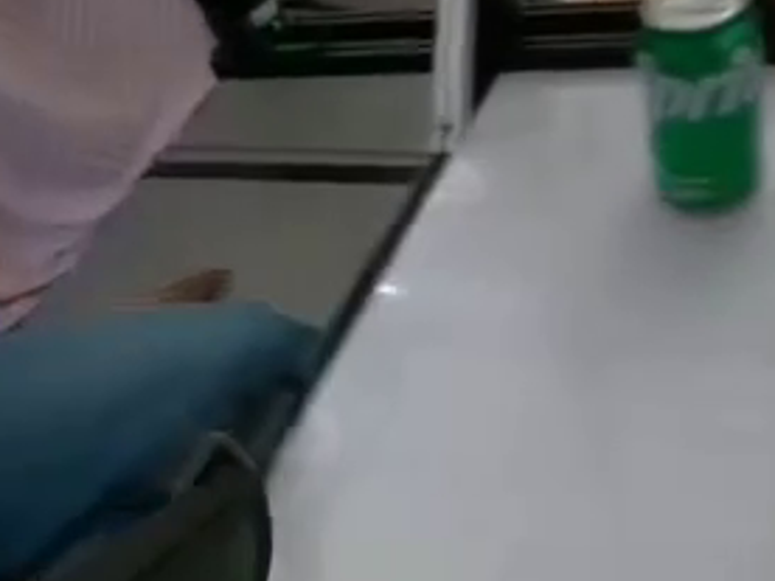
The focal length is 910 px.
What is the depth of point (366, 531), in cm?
45.4
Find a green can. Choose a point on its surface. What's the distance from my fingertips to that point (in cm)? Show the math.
Where the fingertips would meet: at (591, 526), depth ≈ 10.9 cm
Green can: at (697, 18), depth ≈ 47.8 cm
Ahead = object depth − fingertip depth = 47.8 − 10.9 = 36.9 cm
Right of the fingertips ≈ 9.2 cm
Down from the fingertips ≈ -20.5 cm
Total distance = √(ahead² + right² + down²) = √(36.9² + 9.2² + (-20.5)²) = 43.2 cm
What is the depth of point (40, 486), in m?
0.57
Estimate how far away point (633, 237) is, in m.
0.56
